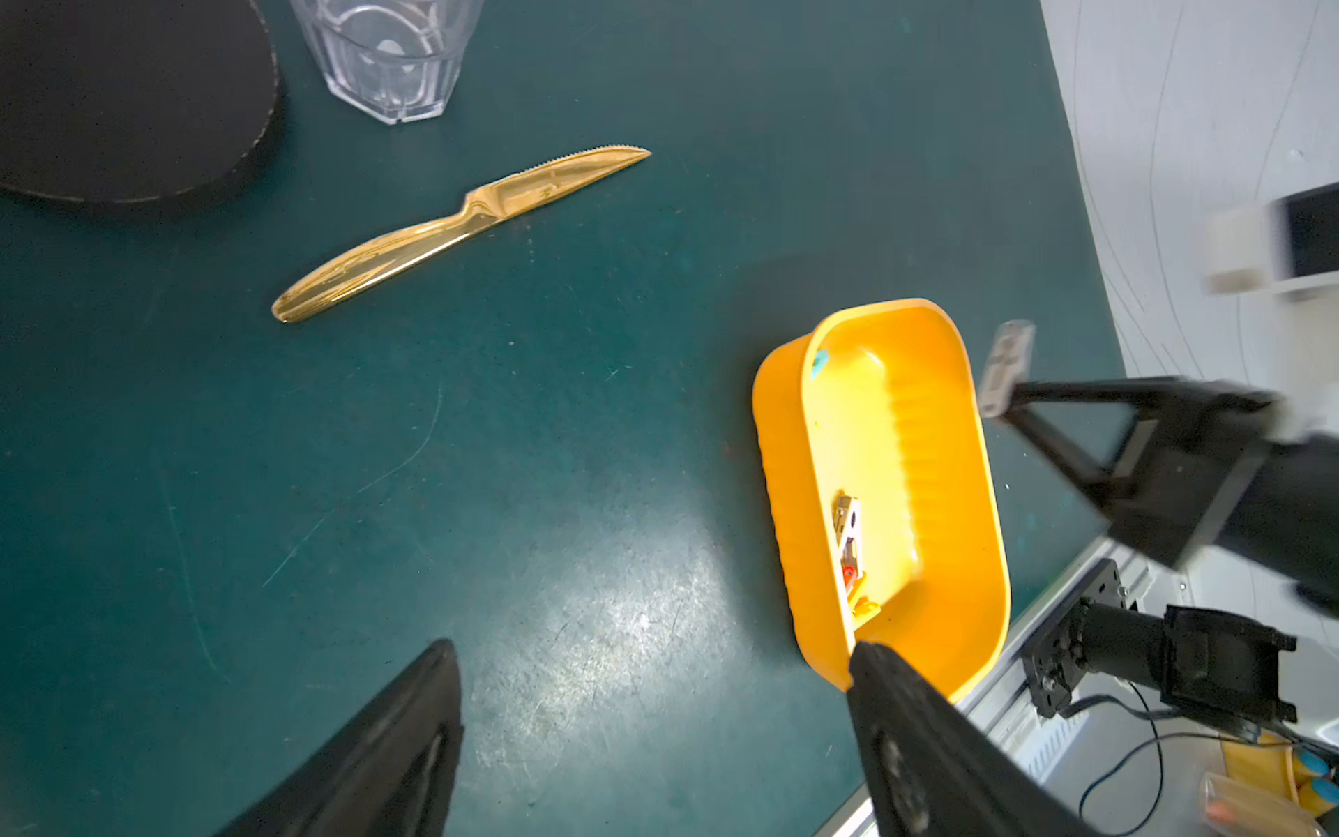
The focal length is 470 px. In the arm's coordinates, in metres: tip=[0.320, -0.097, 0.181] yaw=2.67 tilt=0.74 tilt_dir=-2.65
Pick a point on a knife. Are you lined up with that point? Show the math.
Knife: at (458, 224)
Spot straight below the gripper: (514, 549)
Error right in the image ≈ -0.034 m
Error up in the image ≈ 0.157 m
Image right, in the arm's axes = (cos(yaw), sin(yaw)) = (cos(2.67), sin(2.67)) = (-0.891, 0.454)
Image up, in the arm's axes = (-sin(yaw), cos(yaw)) = (-0.454, -0.891)
Move = error right * image right + error up * image up = -0.034 * (-0.891, 0.454) + 0.157 * (-0.454, -0.891) = (-0.041, -0.155) m
Target = tip + move = (0.320, -0.097) + (-0.041, -0.155) = (0.279, -0.252) m
Length of the move = sqrt((-0.041)^2 + (-0.155)^2) = 0.160 m
Lined up (within 0.02 m)? 0.160 >= 0.02, so no
